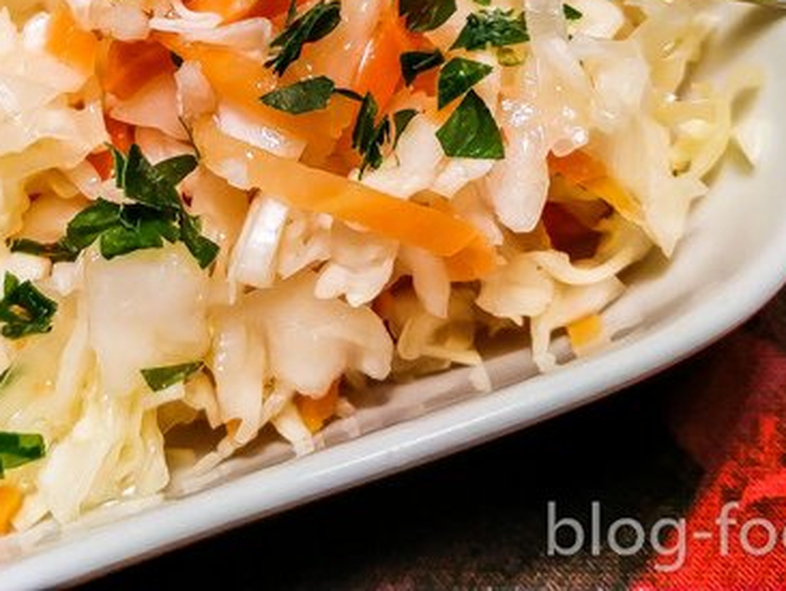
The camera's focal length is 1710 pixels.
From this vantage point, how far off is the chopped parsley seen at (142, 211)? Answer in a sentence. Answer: The camera's distance to the chopped parsley seen at (142, 211) comes out to 0.240 m.
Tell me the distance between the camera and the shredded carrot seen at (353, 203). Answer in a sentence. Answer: The distance from the camera to the shredded carrot seen at (353, 203) is 0.236 m.
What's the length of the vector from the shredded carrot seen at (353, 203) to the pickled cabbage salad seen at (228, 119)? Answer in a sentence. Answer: Measured point to point, the shredded carrot seen at (353, 203) and the pickled cabbage salad seen at (228, 119) are 0.022 m apart.
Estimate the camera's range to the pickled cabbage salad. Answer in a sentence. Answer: The depth of the pickled cabbage salad is 0.245 m.
